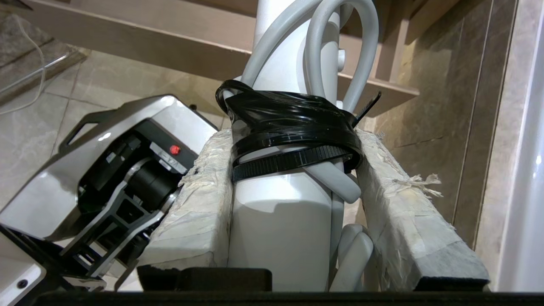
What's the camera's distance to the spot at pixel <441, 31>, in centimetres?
I'd say 70.0 centimetres.
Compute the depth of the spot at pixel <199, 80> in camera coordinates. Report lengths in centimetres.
Its depth is about 102.5 centimetres.
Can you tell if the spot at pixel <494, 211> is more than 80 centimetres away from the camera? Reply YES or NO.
NO
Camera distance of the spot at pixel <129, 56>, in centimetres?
Looks like 80.3 centimetres.
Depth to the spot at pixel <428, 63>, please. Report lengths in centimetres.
Approximately 73.7 centimetres.
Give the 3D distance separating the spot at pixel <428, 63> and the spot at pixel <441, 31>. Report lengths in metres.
roughly 0.082 metres
